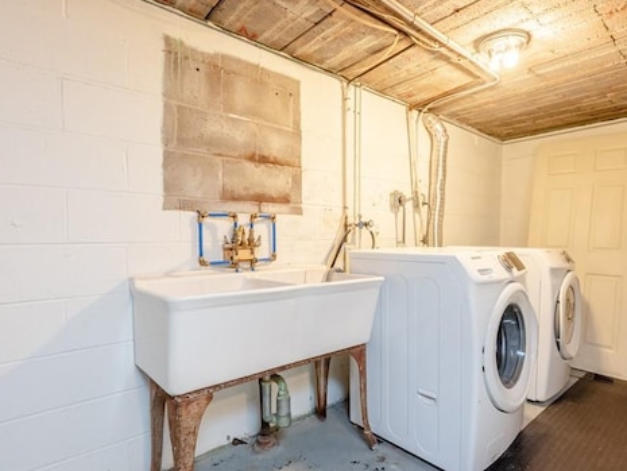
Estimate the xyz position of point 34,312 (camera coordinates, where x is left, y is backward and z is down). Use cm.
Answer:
(107, -142, 30)

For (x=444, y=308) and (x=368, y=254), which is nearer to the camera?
(x=444, y=308)

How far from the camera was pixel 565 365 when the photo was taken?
2499mm

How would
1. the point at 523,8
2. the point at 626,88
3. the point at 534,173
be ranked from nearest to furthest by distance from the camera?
the point at 523,8
the point at 626,88
the point at 534,173

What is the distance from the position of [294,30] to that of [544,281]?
6.95 feet

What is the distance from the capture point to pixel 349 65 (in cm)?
225

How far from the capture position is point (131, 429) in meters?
1.64

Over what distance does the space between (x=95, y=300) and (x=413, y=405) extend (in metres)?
1.56

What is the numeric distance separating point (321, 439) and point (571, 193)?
2985mm

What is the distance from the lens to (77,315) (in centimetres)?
151

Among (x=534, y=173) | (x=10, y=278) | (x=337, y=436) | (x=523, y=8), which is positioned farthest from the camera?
(x=534, y=173)

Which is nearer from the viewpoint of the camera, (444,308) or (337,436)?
(444,308)

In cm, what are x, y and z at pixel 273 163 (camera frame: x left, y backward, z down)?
(23, -208, -41)

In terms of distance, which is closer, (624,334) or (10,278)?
(10,278)

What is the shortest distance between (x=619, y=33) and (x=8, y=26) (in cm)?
276

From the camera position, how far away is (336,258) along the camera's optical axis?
2395 mm

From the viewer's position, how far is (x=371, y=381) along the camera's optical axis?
2.00 metres

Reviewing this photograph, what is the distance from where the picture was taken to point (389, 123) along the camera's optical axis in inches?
108

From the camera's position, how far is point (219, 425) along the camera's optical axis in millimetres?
1921

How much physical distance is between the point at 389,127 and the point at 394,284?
4.64 ft

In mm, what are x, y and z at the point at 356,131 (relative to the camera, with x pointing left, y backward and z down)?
(-309, -2508, -725)

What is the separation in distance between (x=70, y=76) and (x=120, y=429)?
1507 mm

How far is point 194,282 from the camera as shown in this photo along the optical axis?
1.71m
